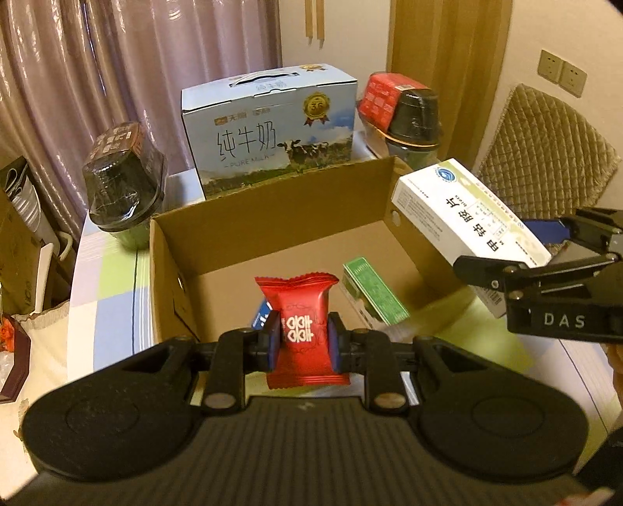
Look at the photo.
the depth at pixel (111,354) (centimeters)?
Roughly 32.1 centimeters.
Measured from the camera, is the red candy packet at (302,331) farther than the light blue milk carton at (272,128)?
No.
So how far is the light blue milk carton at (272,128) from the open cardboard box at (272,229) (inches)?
Roughly 6.2 inches.
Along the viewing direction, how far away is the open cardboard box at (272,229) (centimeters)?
Roughly 39.6 centimeters.
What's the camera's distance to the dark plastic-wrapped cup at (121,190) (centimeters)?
Roughly 33.9 centimeters.
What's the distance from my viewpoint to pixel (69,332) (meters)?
Roughly 0.333 meters.
